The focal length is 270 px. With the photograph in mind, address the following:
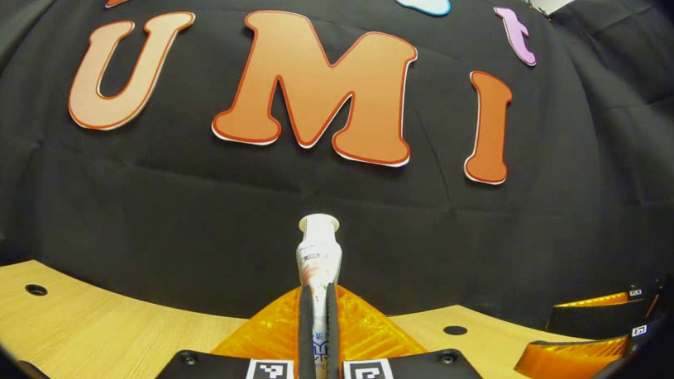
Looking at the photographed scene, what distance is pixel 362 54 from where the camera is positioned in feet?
1.612

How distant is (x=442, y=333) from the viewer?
18.66 inches

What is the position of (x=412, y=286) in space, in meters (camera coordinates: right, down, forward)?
(0.181, 0.265, 0.576)

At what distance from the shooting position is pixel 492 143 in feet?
2.024

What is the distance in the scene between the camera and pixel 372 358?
6.9 cm

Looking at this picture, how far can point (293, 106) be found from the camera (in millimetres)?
460

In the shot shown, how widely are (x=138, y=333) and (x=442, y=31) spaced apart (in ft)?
3.385

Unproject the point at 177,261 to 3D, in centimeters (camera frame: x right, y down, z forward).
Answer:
(-30.1, 16.3, 42.4)

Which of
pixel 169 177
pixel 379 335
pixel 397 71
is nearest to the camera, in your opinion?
pixel 379 335

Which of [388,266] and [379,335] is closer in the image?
[379,335]

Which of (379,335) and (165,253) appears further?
(165,253)

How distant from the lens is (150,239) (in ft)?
1.333

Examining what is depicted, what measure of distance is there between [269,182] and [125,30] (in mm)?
540

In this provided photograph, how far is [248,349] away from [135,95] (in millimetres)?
541

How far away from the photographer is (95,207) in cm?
36.4

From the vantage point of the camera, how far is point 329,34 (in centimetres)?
47.2

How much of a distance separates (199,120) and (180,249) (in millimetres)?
278
